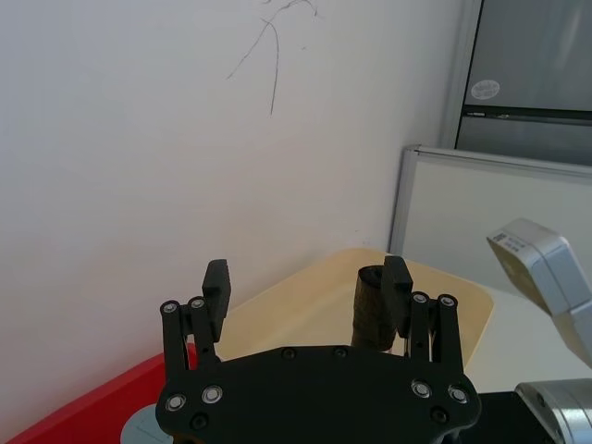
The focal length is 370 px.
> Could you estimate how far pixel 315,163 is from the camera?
0.558 m
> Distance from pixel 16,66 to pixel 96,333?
0.241 m
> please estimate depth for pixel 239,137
0.421 m
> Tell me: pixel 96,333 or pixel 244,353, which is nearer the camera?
pixel 96,333
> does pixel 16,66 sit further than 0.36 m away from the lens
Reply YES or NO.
NO
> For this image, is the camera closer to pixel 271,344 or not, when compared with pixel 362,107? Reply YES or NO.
YES
